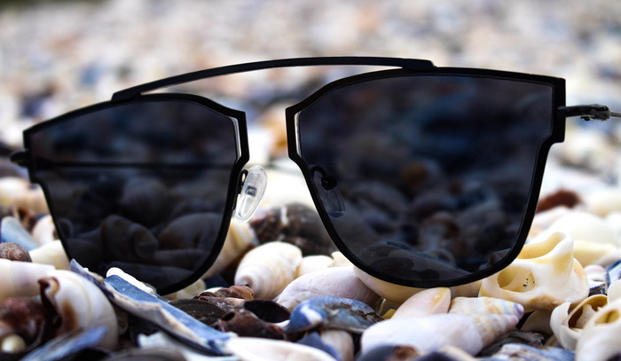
Of the two, the sunglasses and the ridged shell located at (540, 276), the farther is the sunglasses.
Of the two, the cream colored conch shell located at (439, 331) and the dark tinted lens located at (425, 169), the farther is the dark tinted lens.
Of the two, point (178, 275) and the seashell located at (156, 311), the farther is point (178, 275).
Looking through the camera, point (435, 186) is about 0.223 m away.
The estimated depth of point (74, 145) from the camera is 0.242 m.
Point (122, 240) appears at a camera distance of 0.215 m.
The Euclidean distance from the cream colored conch shell located at (439, 331) to the seashell located at (156, 311) measures 0.051 m.
The direct distance between point (122, 240) and the ridged shell located at (540, 276) works out to 0.106 m.
